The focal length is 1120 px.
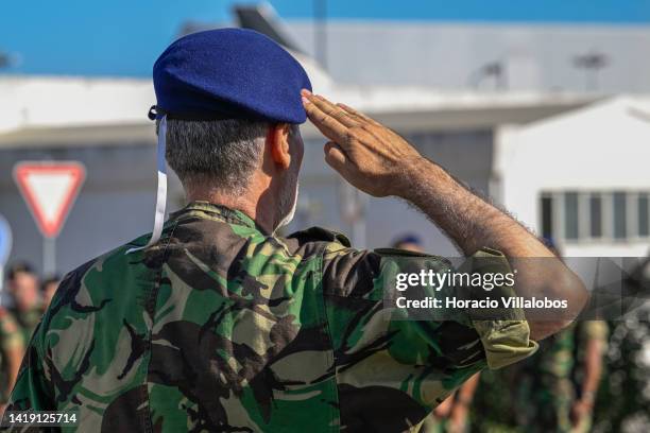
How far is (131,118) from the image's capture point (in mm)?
20188

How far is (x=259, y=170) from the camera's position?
6.78ft

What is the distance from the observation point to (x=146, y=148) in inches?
814

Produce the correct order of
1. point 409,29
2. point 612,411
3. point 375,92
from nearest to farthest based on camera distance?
point 612,411
point 375,92
point 409,29

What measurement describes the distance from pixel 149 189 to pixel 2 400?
48.2 feet

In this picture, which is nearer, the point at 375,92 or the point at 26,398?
the point at 26,398

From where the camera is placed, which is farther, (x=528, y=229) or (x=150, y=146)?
(x=150, y=146)

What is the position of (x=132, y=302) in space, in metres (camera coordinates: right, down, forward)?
(-0.34, 0.15, 2.00)

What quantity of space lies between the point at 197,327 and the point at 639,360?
750 centimetres

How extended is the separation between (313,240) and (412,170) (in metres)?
0.24

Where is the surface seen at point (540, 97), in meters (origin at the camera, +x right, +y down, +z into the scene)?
(4.84, -2.69, 25.17)

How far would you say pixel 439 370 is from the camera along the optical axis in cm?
186

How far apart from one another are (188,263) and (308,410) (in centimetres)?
34

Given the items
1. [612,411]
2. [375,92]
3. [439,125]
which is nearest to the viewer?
[612,411]

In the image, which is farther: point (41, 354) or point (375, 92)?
point (375, 92)

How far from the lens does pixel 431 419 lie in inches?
296

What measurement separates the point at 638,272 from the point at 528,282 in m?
0.83

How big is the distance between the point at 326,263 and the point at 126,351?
392mm

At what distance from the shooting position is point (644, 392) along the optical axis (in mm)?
8914

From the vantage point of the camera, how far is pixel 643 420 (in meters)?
8.94

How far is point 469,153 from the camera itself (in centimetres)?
1942

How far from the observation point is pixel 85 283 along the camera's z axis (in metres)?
2.07

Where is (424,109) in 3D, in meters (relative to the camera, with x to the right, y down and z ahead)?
(1.76, -1.89, 19.81)
